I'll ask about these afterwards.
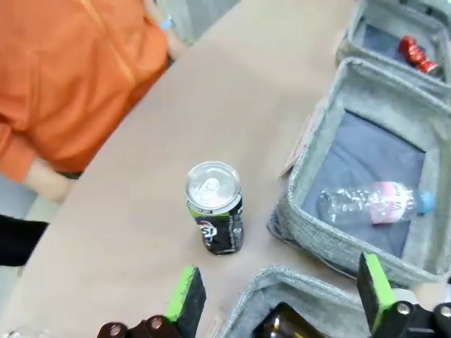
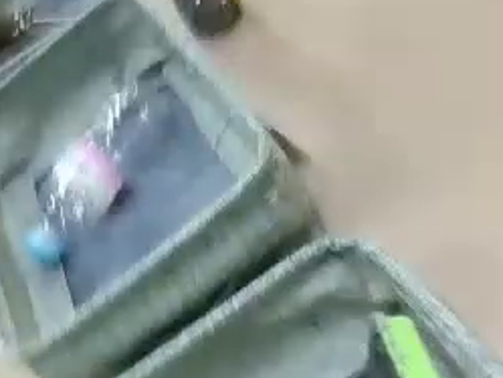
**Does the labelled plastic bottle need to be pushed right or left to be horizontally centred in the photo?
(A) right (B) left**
(A) right

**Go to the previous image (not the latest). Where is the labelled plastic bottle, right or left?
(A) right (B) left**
(A) right

